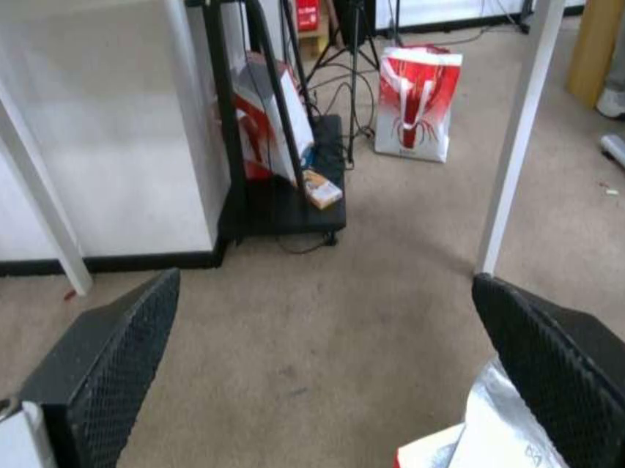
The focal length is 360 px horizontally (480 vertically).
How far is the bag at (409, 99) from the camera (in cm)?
132.8
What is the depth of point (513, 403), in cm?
46.1
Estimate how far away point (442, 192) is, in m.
1.295
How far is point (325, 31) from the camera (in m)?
2.390
